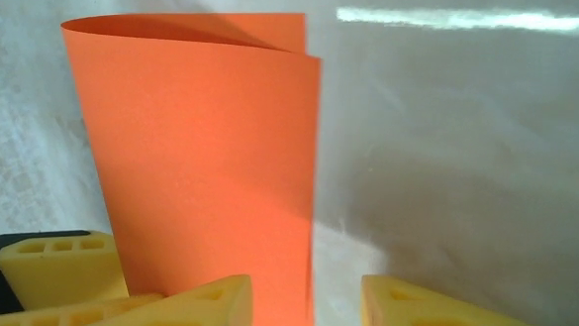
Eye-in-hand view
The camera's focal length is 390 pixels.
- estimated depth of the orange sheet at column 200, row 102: 10.8 centimetres
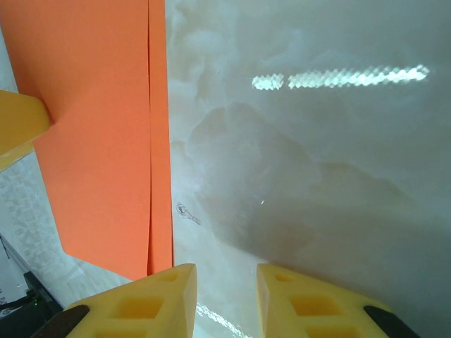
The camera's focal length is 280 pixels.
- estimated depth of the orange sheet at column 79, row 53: 13.0 centimetres
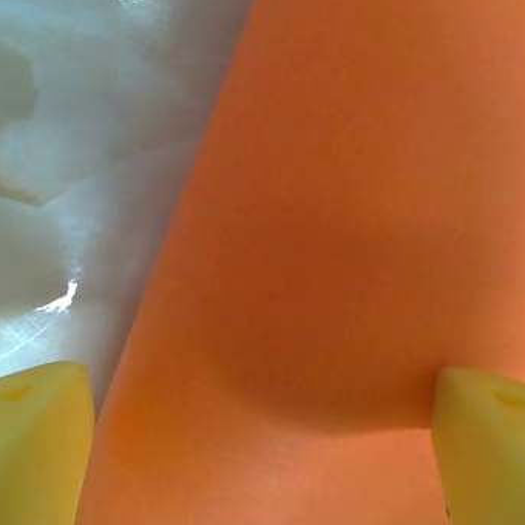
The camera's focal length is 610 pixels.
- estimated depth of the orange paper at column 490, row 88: 9.1 centimetres
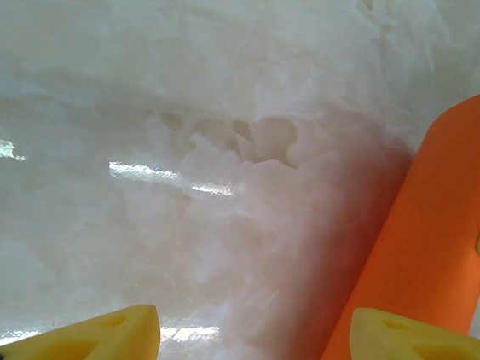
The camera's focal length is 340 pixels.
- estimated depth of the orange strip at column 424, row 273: 15.1 centimetres
